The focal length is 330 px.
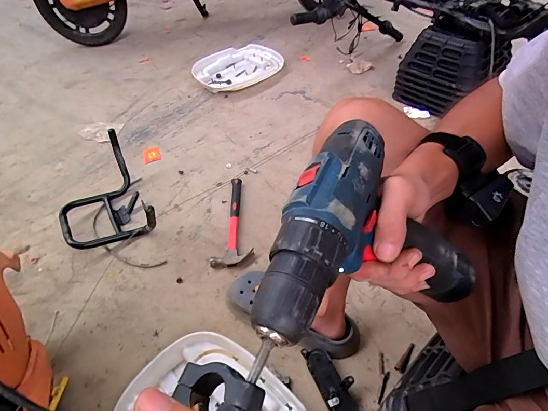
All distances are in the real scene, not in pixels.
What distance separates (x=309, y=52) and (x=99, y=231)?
1.09m

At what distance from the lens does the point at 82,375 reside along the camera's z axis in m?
0.64

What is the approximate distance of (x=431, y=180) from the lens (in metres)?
0.30

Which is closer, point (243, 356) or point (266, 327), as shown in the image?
point (266, 327)

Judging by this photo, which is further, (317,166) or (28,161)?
(28,161)

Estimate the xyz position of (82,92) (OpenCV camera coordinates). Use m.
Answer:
(-0.744, -0.438, 1.281)

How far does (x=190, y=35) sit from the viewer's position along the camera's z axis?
1585 millimetres

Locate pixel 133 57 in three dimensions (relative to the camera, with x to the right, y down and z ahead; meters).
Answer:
(-0.609, -0.638, 1.425)

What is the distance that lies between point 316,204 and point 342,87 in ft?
3.77

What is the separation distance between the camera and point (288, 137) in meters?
1.06

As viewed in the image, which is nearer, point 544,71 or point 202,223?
point 544,71

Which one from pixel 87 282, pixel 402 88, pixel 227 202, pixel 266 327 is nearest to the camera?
pixel 266 327

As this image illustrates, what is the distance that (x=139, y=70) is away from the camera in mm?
1358

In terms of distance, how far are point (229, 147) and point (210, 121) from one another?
160 millimetres

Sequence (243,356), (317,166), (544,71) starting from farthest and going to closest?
1. (243,356)
2. (544,71)
3. (317,166)

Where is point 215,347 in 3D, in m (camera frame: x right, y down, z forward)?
(-0.111, 0.270, 0.625)

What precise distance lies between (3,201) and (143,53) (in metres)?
0.85

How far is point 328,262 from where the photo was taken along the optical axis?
19.5cm

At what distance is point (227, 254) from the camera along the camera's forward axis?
777 mm

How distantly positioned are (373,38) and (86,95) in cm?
123.9

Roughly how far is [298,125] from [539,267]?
89.5cm

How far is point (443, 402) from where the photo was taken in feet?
1.32

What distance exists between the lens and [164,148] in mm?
1053
